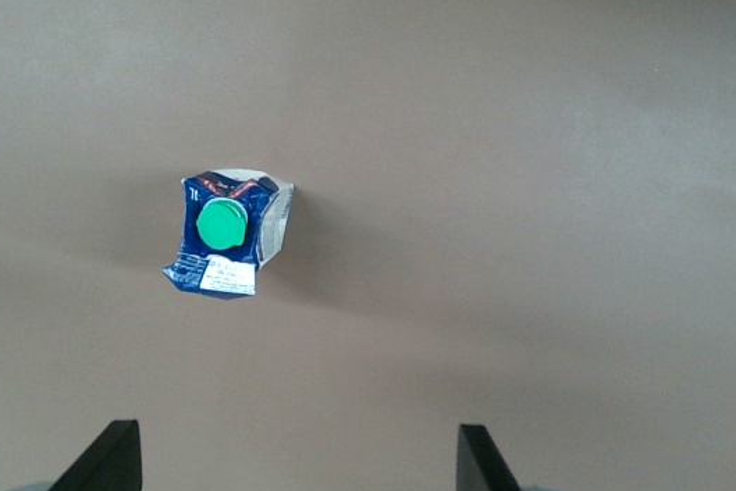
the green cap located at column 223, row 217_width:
3.4 cm
